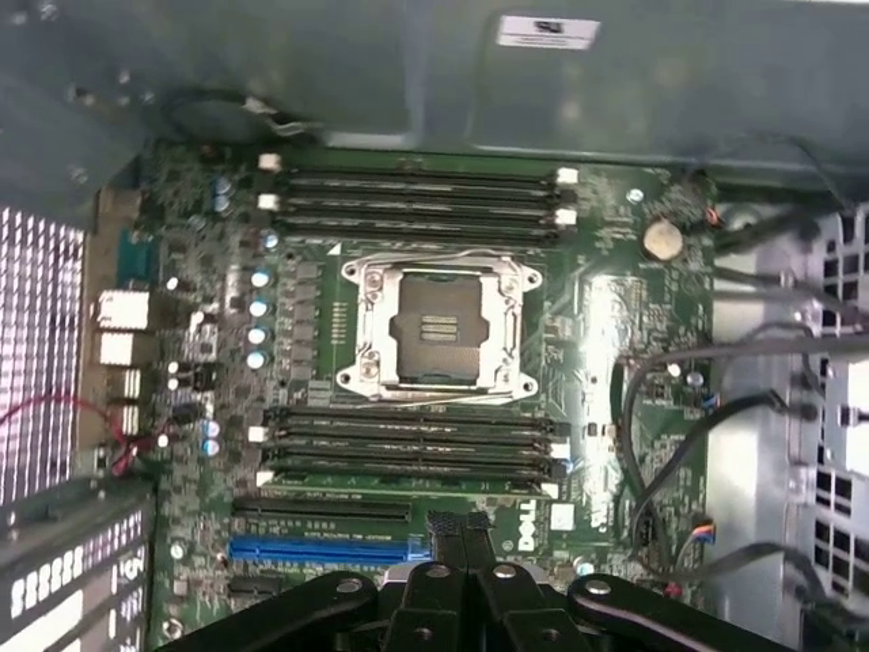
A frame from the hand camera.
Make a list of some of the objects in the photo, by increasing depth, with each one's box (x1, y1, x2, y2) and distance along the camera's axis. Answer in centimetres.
red wire: [0, 394, 132, 475]; 24.5 cm
black cable: [683, 132, 857, 213]; 25.4 cm
black cable: [160, 88, 308, 144]; 26.1 cm
black RAM slot: [232, 497, 411, 523]; 26.9 cm
blue PCIe slot: [228, 535, 430, 565]; 26.9 cm
black RAM slot: [227, 575, 289, 599]; 27.2 cm
black RAM slot: [265, 406, 570, 436]; 27.3 cm
black cable: [717, 321, 826, 397]; 27.5 cm
black cable: [713, 266, 869, 326]; 27.5 cm
black RAM slot: [262, 458, 563, 484]; 27.6 cm
black RAM slot: [272, 422, 550, 448]; 27.7 cm
black RAM slot: [273, 215, 562, 250]; 27.7 cm
green motherboard: [129, 144, 714, 648]; 27.7 cm
black RAM slot: [266, 439, 550, 466]; 27.7 cm
silver CPU socket: [337, 250, 542, 405]; 27.9 cm
black RAM slot: [278, 168, 555, 197]; 28.0 cm
black cable: [659, 542, 826, 599]; 28.5 cm
black cable: [629, 390, 786, 554]; 29.0 cm

